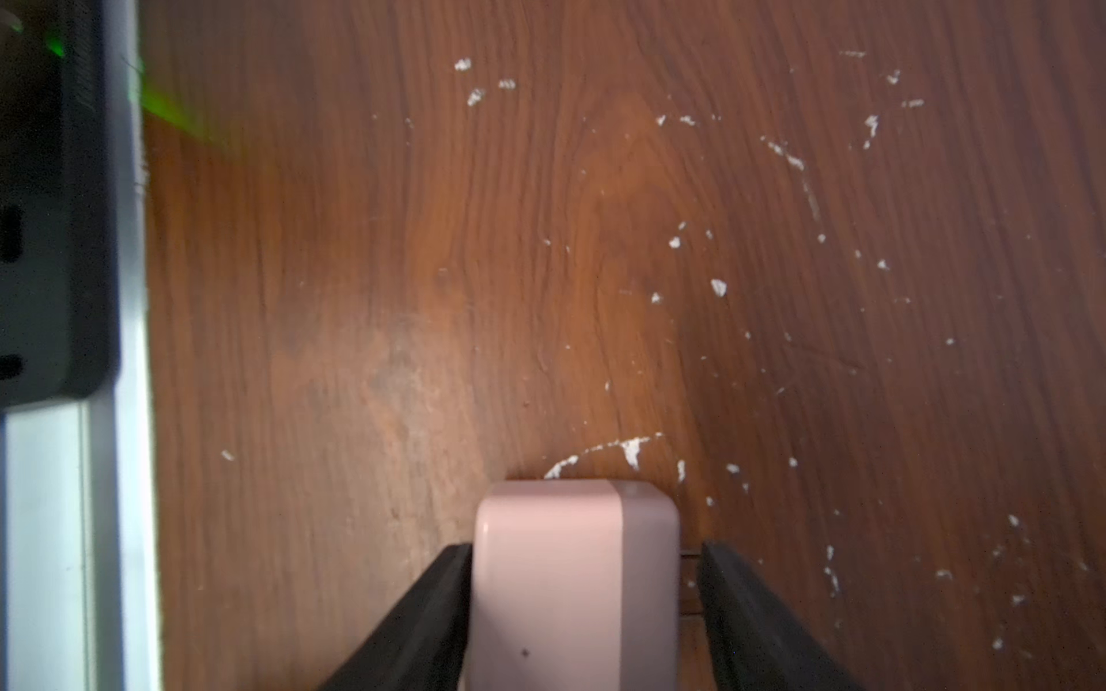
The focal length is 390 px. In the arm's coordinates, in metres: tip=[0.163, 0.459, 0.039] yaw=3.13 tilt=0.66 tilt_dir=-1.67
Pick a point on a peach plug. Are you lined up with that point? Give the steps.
Peach plug: pixel (574, 573)
Going straight down, the gripper lands at: (585, 571)
Error right in the image ≈ -0.004 m
Error up in the image ≈ 0.007 m
Image right, in the arm's axes = (cos(yaw), sin(yaw)) = (cos(3.13), sin(3.13)) = (-1.000, 0.012)
Image up, in the arm's axes = (-sin(yaw), cos(yaw)) = (-0.012, -1.000)
Move = error right × image right + error up × image up = -0.004 × (-1.000, 0.012) + 0.007 × (-0.012, -1.000) = (0.004, -0.007) m
New position = tip + move = (0.163, 0.459) + (0.004, -0.007) = (0.167, 0.452) m
Length of the move = √(0.004² + (-0.007)²) = 0.008 m
Lined up (within 0.02 m)? 0.008 < 0.02, so yes
